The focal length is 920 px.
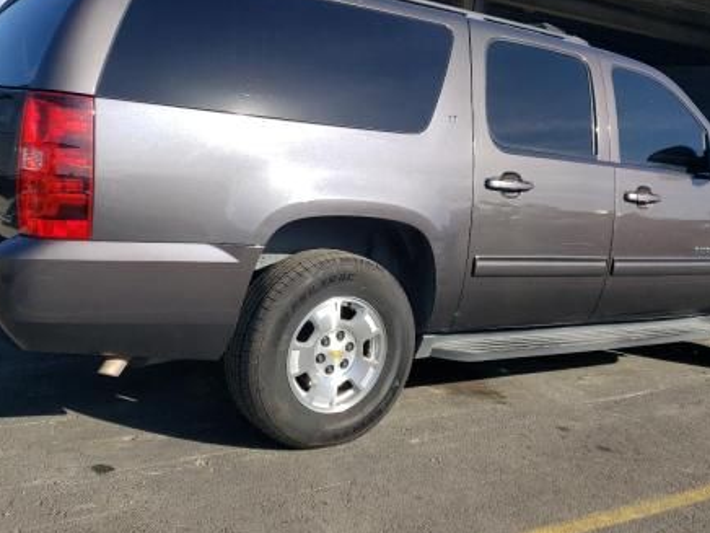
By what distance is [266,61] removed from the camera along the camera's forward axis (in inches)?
146

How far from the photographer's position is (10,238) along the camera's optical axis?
3.41m

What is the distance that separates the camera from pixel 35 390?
4602 millimetres

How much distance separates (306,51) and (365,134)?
42 centimetres

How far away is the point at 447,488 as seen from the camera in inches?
145

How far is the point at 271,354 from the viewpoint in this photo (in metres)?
3.75

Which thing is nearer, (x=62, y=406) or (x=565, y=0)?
(x=62, y=406)

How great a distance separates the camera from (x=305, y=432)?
391 centimetres

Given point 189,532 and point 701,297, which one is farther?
point 701,297

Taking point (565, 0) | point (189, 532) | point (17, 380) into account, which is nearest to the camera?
point (189, 532)

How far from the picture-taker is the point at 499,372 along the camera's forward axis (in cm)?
551

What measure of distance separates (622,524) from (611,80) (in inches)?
101

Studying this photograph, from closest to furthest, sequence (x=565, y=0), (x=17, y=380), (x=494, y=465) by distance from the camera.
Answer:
(x=494, y=465) → (x=17, y=380) → (x=565, y=0)

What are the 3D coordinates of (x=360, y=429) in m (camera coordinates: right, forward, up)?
(0.03, 4.09, -0.72)

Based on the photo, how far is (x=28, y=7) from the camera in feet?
13.0

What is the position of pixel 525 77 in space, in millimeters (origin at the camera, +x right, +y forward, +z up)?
(854, 4614, 947)

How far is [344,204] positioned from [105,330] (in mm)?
1083

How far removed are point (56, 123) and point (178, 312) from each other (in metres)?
0.82

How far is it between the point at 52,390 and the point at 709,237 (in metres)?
3.73

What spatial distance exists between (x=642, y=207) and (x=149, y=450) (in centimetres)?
287

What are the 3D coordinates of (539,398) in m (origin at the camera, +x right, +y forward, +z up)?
(1.01, 5.02, -0.72)

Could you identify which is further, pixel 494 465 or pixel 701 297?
pixel 701 297

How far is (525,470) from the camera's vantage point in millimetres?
3930
